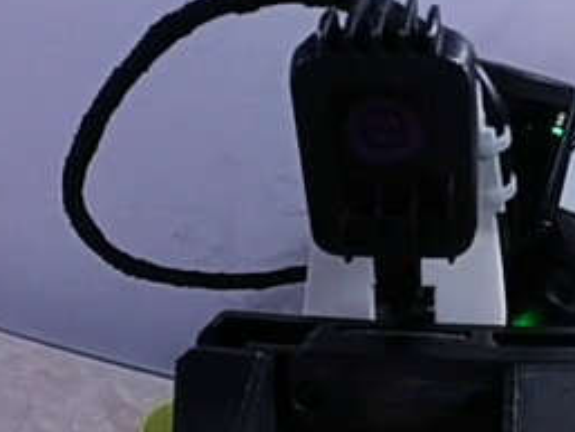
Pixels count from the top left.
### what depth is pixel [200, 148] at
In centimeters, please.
Approx. 70.7 cm

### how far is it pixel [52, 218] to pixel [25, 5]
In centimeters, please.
Approx. 20.1 cm

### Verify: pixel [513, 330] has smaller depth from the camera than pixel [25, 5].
Yes

